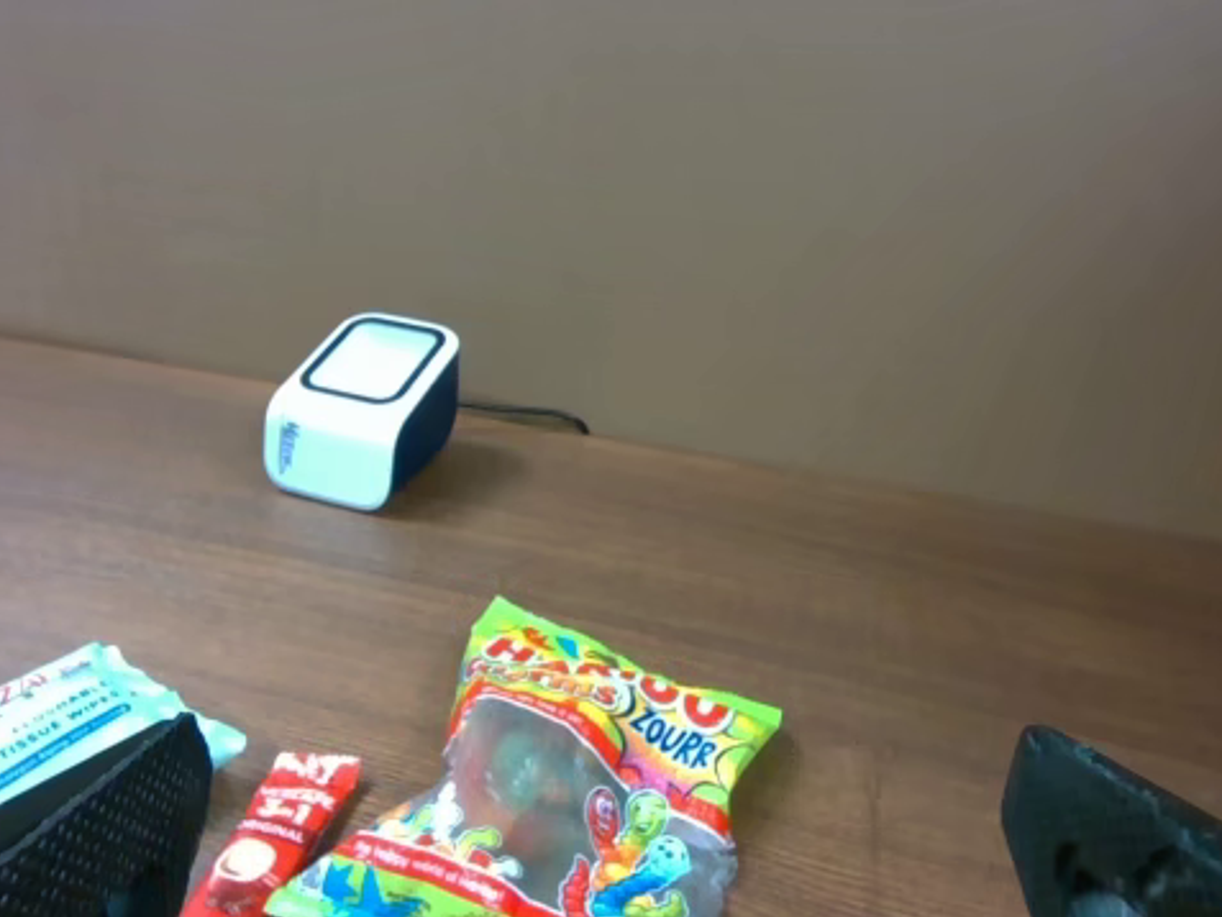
the white barcode scanner, width
Options: 4.3in | 9.0in
4.3in
In terms of depth, which comes first from the camera: the white barcode scanner or the candy bag at x=567, y=831?
Options: the candy bag | the white barcode scanner
the candy bag
Checking: how far is the red stick sachet from my camera right now?
Options: 5.8in | 17.3in | 12.0in | 8.4in
12.0in
